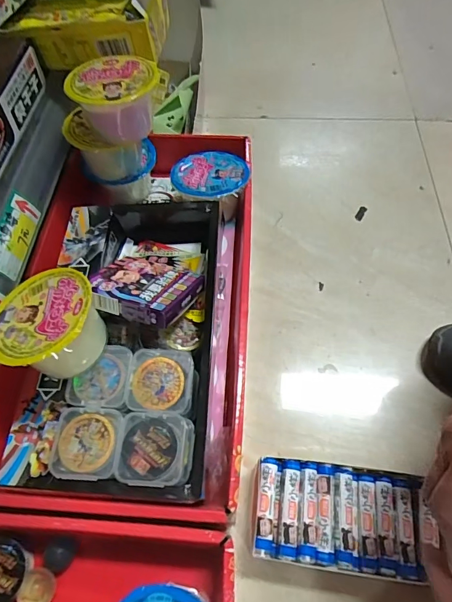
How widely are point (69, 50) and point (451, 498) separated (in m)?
0.551

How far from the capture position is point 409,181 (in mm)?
634

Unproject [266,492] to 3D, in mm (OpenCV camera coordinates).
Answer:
(36, 173, 374)

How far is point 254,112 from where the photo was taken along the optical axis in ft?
2.459

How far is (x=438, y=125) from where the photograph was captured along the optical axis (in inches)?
27.76

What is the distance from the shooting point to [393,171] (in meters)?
0.649

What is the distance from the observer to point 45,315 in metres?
0.332

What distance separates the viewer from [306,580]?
381 mm

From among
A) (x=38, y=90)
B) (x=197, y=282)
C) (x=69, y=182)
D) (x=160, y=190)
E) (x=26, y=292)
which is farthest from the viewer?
(x=160, y=190)

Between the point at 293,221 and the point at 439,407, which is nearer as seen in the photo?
the point at 439,407

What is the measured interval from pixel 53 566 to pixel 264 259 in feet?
1.332

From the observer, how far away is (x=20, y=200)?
0.398 meters

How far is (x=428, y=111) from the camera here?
91.9 centimetres

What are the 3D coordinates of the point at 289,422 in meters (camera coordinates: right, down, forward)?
(0.069, 0.134, 0.455)

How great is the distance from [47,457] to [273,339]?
10.78 inches

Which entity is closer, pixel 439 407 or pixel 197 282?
pixel 197 282

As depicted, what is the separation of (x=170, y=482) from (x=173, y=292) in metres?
0.163

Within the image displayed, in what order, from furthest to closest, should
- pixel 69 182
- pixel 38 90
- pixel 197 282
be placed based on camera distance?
pixel 69 182 > pixel 38 90 > pixel 197 282

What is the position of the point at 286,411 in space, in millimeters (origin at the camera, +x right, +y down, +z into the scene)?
(67, 123, 460)

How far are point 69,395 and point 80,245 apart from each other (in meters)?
0.171

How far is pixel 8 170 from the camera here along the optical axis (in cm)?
39.8

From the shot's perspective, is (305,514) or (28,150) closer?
(305,514)

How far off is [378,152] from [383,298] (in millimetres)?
279
